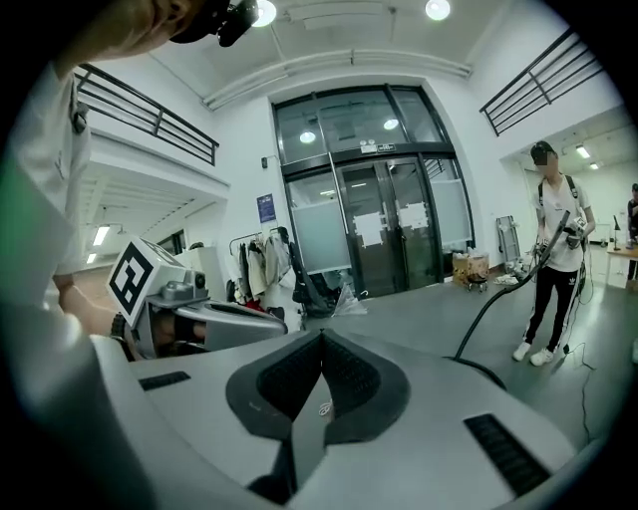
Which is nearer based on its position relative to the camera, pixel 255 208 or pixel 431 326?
pixel 431 326

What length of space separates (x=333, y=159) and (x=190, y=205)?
268.1cm

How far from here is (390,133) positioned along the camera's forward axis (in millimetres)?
2174

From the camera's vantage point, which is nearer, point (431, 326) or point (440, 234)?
point (431, 326)

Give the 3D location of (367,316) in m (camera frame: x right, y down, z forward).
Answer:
(0.655, 0.883, 1.946)

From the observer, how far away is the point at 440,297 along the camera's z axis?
6.001 ft

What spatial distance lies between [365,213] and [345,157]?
100.5cm

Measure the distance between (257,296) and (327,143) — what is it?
8.897ft

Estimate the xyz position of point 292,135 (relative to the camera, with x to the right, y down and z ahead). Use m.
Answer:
(-0.503, -2.144, 2.343)

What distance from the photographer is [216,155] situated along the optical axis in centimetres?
222.9

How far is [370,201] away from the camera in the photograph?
2.38 m

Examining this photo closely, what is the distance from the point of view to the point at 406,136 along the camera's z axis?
6.914ft

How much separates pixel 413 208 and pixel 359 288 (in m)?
1.66

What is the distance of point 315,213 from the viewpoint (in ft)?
8.24

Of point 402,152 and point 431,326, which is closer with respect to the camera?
point 431,326

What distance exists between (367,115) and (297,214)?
2.35m

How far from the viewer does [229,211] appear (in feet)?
7.56

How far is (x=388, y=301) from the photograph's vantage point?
2.21 metres

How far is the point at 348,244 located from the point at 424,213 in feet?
4.76

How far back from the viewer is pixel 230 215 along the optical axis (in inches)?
90.91

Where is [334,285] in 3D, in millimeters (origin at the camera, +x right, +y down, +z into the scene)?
(254, 579, 2611)
